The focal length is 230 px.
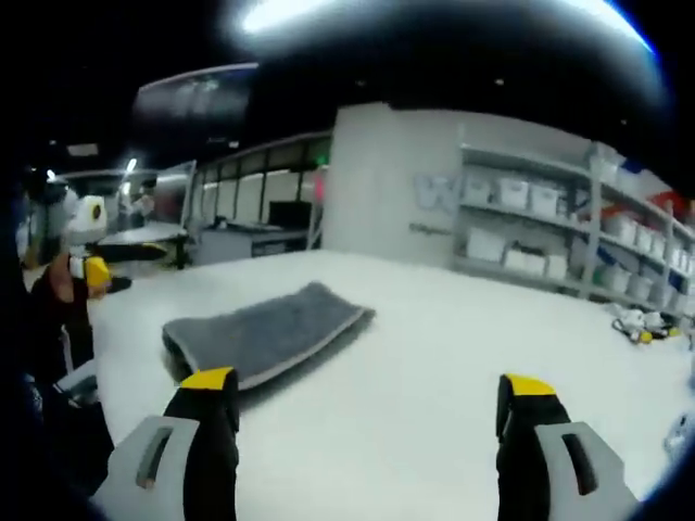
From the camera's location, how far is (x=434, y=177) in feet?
8.358

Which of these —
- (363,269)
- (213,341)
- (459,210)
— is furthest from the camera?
(459,210)

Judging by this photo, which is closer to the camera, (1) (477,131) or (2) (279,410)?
(2) (279,410)

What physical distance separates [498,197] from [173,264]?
4.352 metres

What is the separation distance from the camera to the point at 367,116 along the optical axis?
8.597 feet

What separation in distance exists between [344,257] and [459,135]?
5.686 feet

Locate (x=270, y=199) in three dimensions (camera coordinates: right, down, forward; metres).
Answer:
(-1.794, -1.408, 4.082)

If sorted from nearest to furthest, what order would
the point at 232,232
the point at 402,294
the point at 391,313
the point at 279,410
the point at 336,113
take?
the point at 279,410, the point at 391,313, the point at 402,294, the point at 232,232, the point at 336,113

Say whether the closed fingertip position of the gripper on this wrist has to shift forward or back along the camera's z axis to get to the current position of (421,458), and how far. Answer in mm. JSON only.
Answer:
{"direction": "forward", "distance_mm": 23}

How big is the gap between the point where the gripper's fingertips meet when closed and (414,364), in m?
0.209

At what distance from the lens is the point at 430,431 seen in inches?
7.28

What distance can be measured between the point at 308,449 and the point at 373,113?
335.4 centimetres

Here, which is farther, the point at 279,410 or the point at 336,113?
the point at 336,113

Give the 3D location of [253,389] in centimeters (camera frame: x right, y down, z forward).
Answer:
(-12.4, 13.4, 21.5)

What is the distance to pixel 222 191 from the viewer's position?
446.9 cm

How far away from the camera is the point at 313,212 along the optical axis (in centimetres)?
282.9

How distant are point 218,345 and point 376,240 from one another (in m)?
2.795

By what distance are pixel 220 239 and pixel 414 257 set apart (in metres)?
2.329

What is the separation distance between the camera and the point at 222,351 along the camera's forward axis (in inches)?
8.53

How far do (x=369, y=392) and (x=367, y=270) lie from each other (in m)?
0.679

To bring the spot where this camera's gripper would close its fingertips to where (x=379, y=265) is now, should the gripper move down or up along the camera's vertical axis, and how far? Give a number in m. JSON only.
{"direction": "up", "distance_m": 0.082}

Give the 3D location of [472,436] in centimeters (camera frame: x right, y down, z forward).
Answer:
(11.3, 17.0, 17.1)

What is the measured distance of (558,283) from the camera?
1700mm

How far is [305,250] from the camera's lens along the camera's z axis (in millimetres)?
2941

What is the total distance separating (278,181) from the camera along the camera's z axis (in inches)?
155.79

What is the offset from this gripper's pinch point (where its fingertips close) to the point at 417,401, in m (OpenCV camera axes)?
(0.052, 0.096, 0.105)
